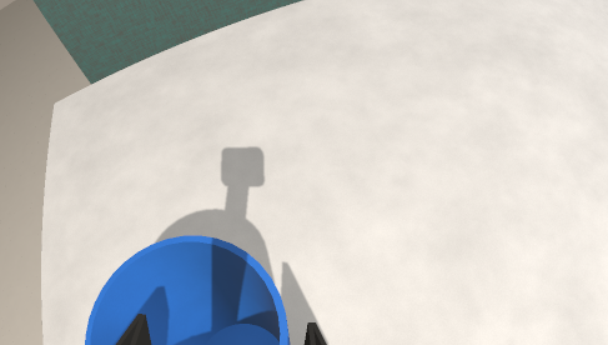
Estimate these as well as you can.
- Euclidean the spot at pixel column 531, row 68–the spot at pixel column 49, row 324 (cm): 47.2
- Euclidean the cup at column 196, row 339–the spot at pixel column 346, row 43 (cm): 29.4
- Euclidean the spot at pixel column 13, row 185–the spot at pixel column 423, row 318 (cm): 214.3
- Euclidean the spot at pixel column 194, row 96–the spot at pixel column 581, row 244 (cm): 34.6
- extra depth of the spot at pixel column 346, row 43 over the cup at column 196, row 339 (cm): 15.7
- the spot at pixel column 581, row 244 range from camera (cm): 23.0
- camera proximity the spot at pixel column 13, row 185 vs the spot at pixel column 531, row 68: spot at pixel column 531, row 68
